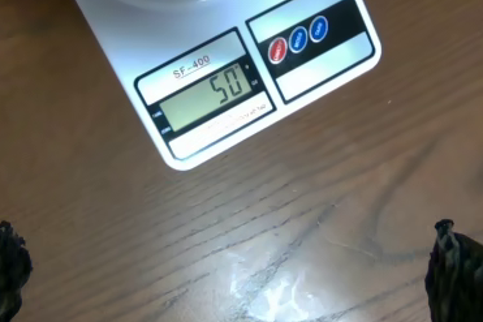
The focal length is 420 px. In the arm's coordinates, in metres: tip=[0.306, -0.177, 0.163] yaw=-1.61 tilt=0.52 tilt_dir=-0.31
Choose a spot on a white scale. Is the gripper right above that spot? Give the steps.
White scale: at (234, 41)
Going straight down, the gripper lands at: (189, 171)
Error right in the image ≈ 0.025 m
Error up in the image ≈ 0.078 m
Image right, in the arm's axes = (cos(yaw), sin(yaw)) = (cos(-1.61), sin(-1.61)) = (-0.039, -0.999)
Image up, in the arm's axes = (-sin(yaw), cos(yaw)) = (0.999, -0.039)
Move = error right × image right + error up × image up = 0.025 × (-0.039, -0.999) + 0.078 × (0.999, -0.039) = (0.077, -0.028) m
Target = tip + move = (0.306, -0.177) + (0.077, -0.028) = (0.383, -0.205) m
Length of the move = √(0.077² + (-0.028)²) = 0.082 m
Lined up (within 0.02 m)? 0.082 ≥ 0.02, so no
